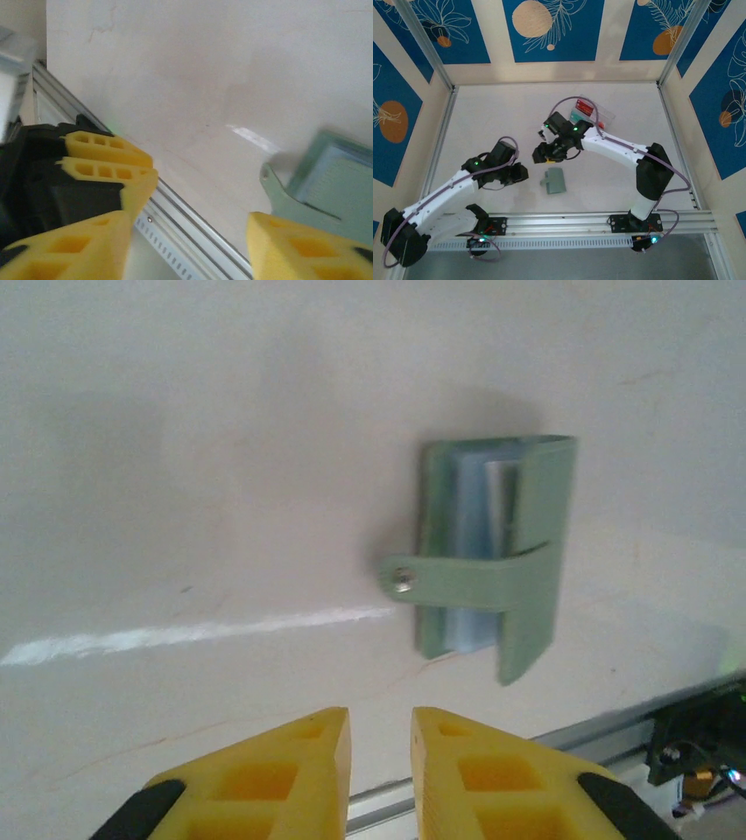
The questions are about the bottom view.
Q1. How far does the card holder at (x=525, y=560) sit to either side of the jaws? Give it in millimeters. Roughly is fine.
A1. Something like 59 millimeters to the right.

